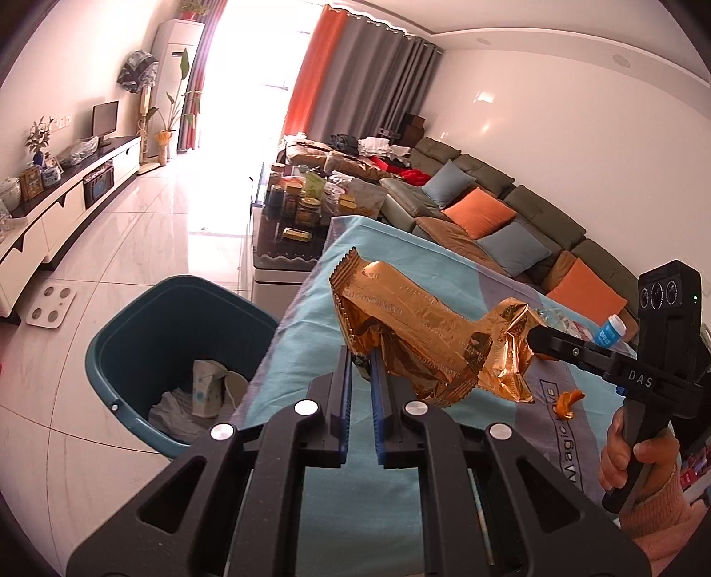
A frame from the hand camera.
Operator: What distance separates the point at (424, 180) from the camera?
Robot: roughly 2.47 m
Operator: camera-to-sofa seen at (545, 215) minus camera-to-teal bin seen at (147, 320)?
Robot: roughly 1.35 m
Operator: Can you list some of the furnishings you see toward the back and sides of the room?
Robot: Sofa, cushions, curtains, low white cabinet, potted plants
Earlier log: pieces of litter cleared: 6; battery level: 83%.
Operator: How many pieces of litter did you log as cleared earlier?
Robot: 6 pieces
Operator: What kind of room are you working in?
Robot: You are in a bright living room with a tiled floor.
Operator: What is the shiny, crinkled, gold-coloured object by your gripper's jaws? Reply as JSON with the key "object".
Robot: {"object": "wrapper"}
Operator: How far is the crumpled gold wrapper seen at (400, 311) from me, looking through this camera?
Robot: roughly 0.14 m
